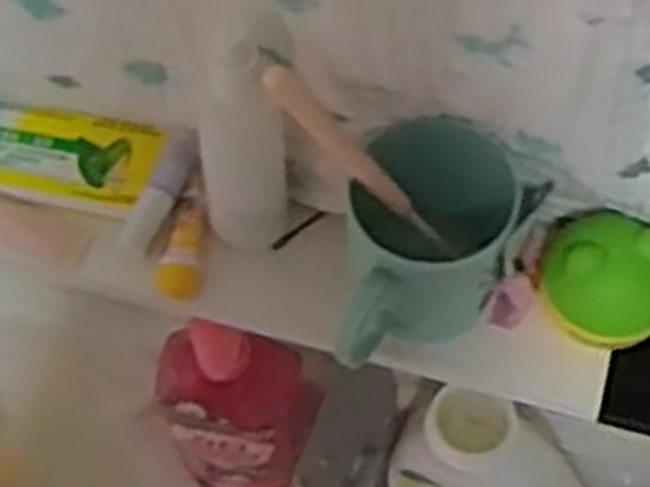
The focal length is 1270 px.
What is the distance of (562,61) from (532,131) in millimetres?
54

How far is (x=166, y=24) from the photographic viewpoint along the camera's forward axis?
618 mm

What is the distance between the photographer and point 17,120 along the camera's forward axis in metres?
0.71

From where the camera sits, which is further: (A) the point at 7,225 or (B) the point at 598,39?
(A) the point at 7,225

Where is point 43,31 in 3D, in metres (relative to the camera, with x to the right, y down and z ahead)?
(-0.148, -0.111, 0.662)

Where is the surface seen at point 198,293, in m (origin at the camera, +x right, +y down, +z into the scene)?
(-0.069, 0.027, 0.690)

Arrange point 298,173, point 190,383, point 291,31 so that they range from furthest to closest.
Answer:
1. point 190,383
2. point 298,173
3. point 291,31

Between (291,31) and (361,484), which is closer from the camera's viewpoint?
(291,31)

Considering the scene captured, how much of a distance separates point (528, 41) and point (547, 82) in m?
0.02

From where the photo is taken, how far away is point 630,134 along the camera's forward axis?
56.6 cm

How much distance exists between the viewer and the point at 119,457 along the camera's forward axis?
1.00 meters

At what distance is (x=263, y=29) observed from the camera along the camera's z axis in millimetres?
568

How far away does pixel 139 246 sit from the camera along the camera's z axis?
26.98 inches

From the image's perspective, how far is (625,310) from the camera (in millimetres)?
631

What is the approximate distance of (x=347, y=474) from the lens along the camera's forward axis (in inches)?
34.50

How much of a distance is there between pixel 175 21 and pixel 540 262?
0.23 m

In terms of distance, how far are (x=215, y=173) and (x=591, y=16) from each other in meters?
0.22

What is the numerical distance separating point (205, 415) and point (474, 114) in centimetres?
35.4

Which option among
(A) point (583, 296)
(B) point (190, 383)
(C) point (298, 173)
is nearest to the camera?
(A) point (583, 296)

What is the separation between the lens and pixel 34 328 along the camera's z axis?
1.01 m

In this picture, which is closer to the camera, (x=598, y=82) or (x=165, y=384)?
(x=598, y=82)

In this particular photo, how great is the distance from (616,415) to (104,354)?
47.4cm

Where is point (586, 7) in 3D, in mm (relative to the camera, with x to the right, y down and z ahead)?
(103, -93, 501)
